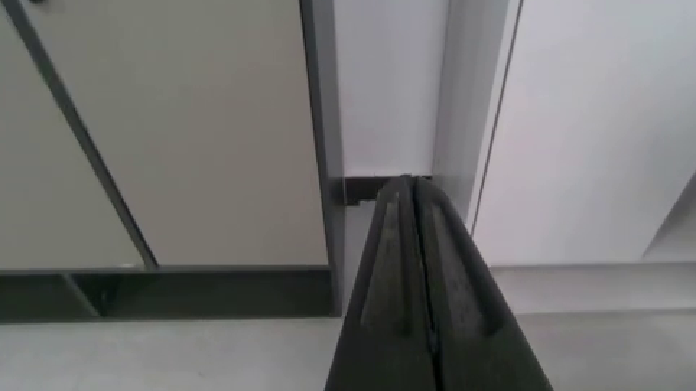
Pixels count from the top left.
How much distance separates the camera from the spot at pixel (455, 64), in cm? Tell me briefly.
Roughly 66.9 cm.
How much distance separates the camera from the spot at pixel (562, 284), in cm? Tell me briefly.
Roughly 79.4 cm.
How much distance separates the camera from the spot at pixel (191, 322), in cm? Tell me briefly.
Roughly 79.4 cm.
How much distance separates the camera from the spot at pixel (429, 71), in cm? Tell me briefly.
Roughly 77.3 cm.
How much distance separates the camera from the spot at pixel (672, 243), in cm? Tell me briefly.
Roughly 69.6 cm.
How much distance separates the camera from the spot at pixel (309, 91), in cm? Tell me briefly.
Roughly 49.3 cm.
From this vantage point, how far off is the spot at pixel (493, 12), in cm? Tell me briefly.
About 47.8 cm from the camera.
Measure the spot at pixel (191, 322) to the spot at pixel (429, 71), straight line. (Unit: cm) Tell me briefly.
Looks like 57.0 cm.
